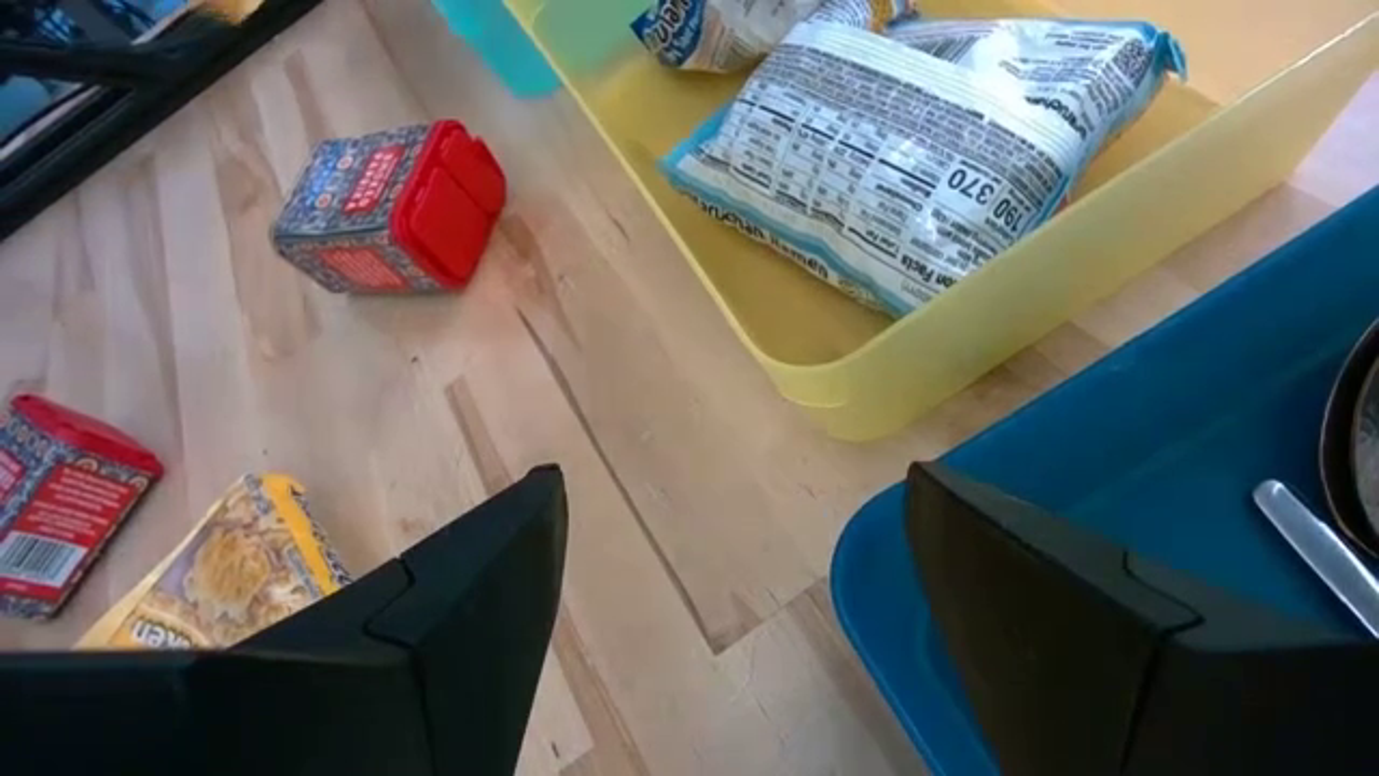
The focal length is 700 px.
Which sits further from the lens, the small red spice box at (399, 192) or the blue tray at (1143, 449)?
small red spice box
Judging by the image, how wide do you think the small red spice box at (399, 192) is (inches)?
4
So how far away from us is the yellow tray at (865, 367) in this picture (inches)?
6
